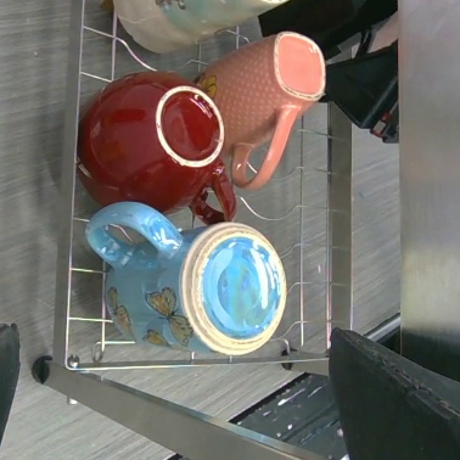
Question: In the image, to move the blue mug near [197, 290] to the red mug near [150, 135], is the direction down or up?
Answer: up

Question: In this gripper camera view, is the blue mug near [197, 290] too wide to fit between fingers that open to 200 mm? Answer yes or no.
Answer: no

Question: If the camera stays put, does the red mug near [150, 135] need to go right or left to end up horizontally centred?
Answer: right

